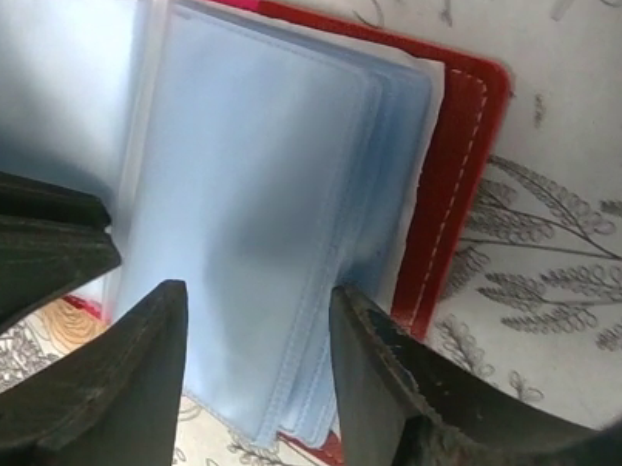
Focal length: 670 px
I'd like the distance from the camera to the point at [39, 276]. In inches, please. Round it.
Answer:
7 in.
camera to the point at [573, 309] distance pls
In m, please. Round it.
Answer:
0.14 m, roughly.
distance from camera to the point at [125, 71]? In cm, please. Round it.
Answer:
17 cm or so.
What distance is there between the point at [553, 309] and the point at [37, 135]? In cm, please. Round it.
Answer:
That's roughly 14 cm.
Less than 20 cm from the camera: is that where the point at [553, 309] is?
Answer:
yes
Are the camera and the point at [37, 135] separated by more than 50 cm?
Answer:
no
